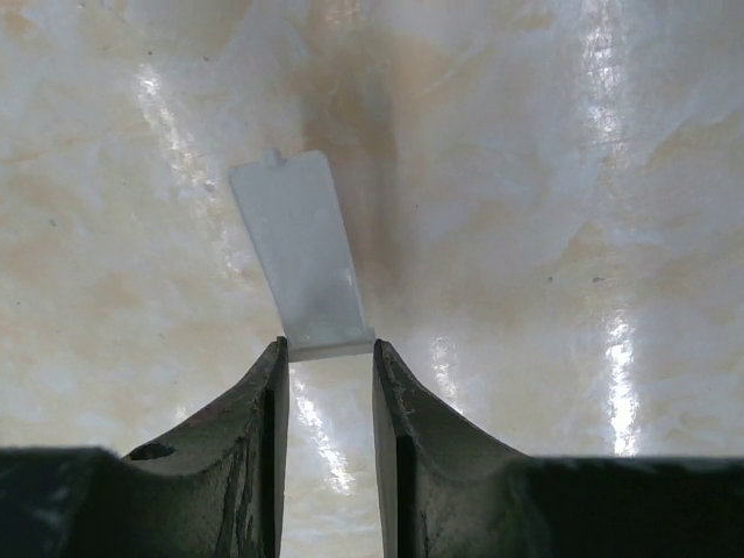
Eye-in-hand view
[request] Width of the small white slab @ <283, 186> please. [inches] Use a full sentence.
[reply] The real-world width of the small white slab @ <283, 186> is close to 0.9in.
